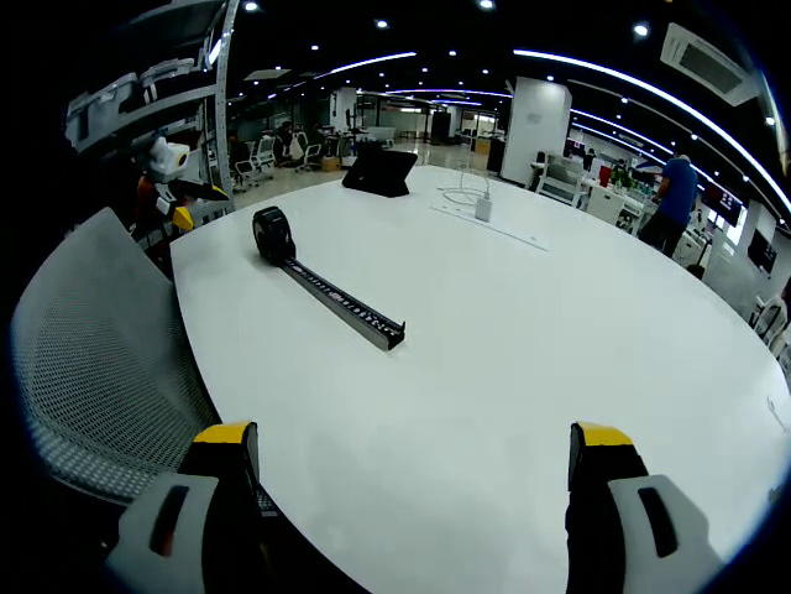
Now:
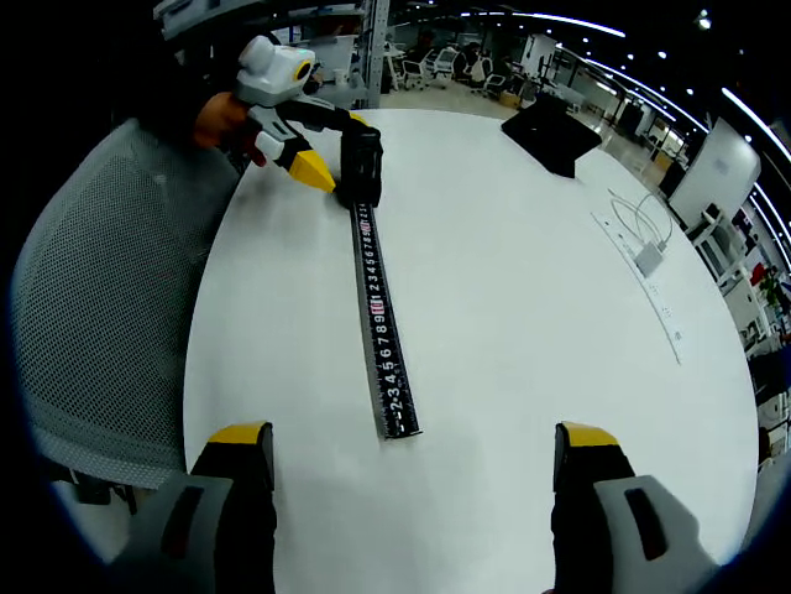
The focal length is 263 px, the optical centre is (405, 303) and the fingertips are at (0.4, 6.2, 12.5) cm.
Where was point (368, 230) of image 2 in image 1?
[302, 270]
